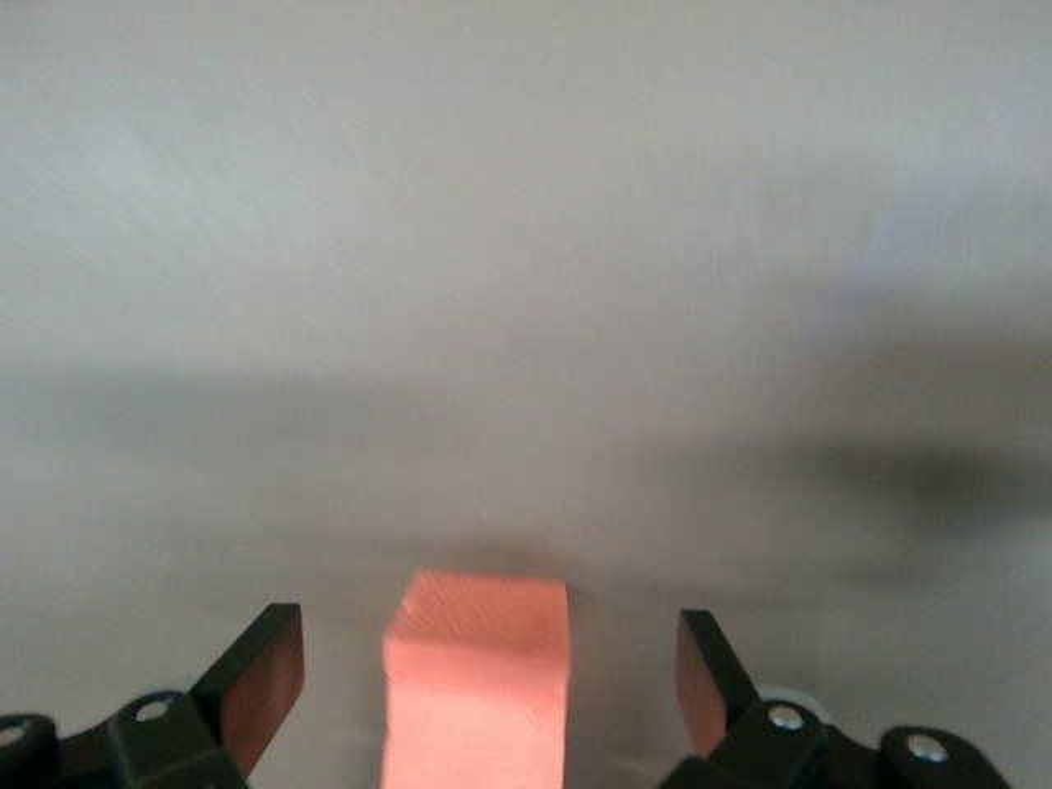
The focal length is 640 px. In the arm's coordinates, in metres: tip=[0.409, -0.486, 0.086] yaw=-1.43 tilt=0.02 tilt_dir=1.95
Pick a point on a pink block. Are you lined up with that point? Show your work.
Pink block: at (477, 645)
Where the gripper would land: (509, 535)
Error right in the picture ~ -0.008 m
Error up in the picture ~ -0.019 m
Picture right, in the arm's axes = (cos(yaw), sin(yaw)) = (cos(-1.43), sin(-1.43)) = (0.140, -0.990)
Picture up, in the arm's axes = (-sin(yaw), cos(yaw)) = (0.990, 0.140)
Move = error right * picture right + error up * picture up = -0.008 * (0.140, -0.990) + (-0.019) * (0.990, 0.140) = (-0.020, 0.005) m
New position = tip + move = (0.409, -0.486) + (-0.020, 0.005) = (0.389, -0.481) m
Distance to move = sqrt((-0.020)**2 + 0.005**2) = 0.021 m
Lined up (within 0.02 m)? 0.021 >= 0.02, so no
